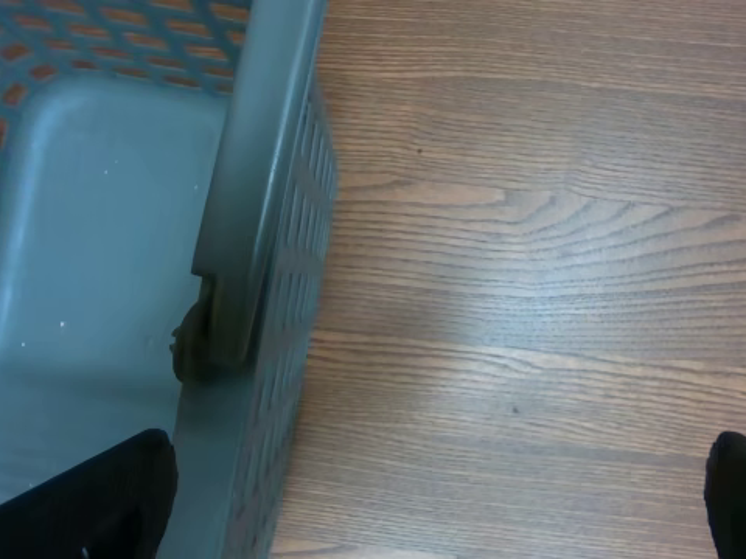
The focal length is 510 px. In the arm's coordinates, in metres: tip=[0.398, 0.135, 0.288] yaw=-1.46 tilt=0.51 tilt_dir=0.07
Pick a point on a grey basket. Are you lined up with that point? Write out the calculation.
Grey basket: at (137, 157)
Going straight down, the gripper lands at: (426, 343)
Error right in the image ≈ -0.225 m
Error up in the image ≈ 0.142 m
Image right, in the arm's axes = (cos(yaw), sin(yaw)) = (cos(-1.46), sin(-1.46)) = (0.111, -0.994)
Image up, in the arm's axes = (-sin(yaw), cos(yaw)) = (0.994, 0.111)
Move = error right * image right + error up * image up = -0.225 * (0.111, -0.994) + 0.142 * (0.994, 0.111) = (0.116, 0.239) m
Target = tip + move = (0.398, 0.135) + (0.116, 0.239) = (0.514, 0.374) m
Distance to move = sqrt(0.116^2 + 0.239^2) = 0.266 m
Lined up (within 0.02 m)? 0.266 >= 0.02, so no
